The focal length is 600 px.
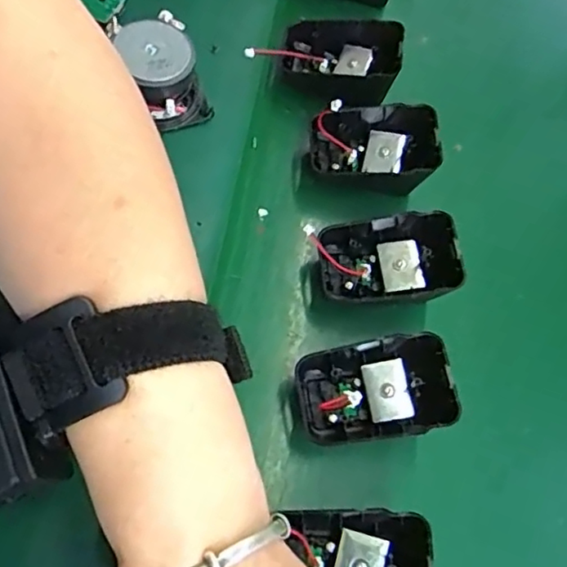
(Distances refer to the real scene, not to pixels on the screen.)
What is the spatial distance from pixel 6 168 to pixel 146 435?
3.58 inches

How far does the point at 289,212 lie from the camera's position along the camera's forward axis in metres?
0.34

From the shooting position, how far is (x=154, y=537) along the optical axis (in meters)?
0.18

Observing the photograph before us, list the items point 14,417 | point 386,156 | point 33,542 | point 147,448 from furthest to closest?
point 386,156, point 33,542, point 14,417, point 147,448

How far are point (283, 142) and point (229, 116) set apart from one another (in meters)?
0.04

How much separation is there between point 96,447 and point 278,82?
25.3 centimetres

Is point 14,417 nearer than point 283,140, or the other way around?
point 14,417

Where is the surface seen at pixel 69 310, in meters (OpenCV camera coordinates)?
(-0.065, 0.008, 0.181)

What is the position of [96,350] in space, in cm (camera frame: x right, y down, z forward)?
(-5.5, 2.0, 17.7)

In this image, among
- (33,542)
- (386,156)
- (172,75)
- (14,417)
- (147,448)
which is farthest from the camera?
(386,156)

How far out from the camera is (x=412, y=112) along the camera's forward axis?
0.34m

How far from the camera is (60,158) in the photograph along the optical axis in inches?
7.23

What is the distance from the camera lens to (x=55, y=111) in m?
0.18

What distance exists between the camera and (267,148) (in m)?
0.35

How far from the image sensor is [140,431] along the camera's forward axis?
0.18 m

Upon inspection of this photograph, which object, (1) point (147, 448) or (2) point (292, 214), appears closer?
(1) point (147, 448)

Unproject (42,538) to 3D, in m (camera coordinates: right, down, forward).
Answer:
(-0.097, 0.103, 0.241)

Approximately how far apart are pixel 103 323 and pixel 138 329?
1.0cm

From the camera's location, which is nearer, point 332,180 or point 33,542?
point 33,542

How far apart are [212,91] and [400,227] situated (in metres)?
0.14

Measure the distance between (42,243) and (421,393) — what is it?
0.18 m

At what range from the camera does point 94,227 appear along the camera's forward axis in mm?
185

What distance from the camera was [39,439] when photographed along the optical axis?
0.21m
